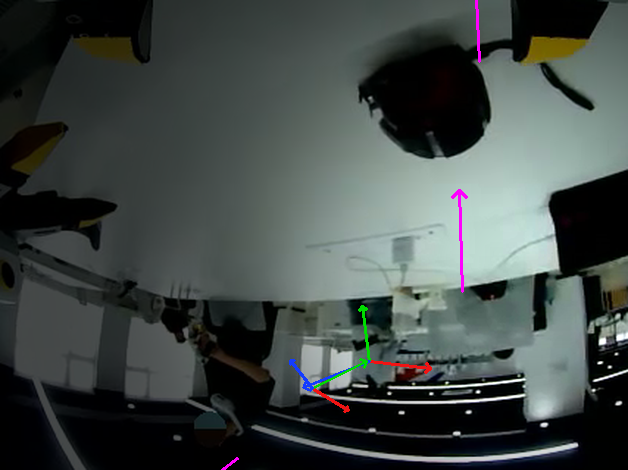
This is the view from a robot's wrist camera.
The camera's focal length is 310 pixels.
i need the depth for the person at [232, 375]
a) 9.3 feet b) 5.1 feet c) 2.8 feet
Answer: b)
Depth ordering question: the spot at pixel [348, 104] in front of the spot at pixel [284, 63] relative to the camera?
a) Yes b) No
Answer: b)
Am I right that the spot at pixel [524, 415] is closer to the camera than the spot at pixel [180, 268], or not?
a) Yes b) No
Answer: b)
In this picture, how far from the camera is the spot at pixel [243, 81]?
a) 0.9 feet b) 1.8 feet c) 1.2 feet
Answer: a)
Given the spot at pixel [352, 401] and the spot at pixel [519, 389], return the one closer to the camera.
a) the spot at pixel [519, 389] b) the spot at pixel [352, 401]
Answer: a)
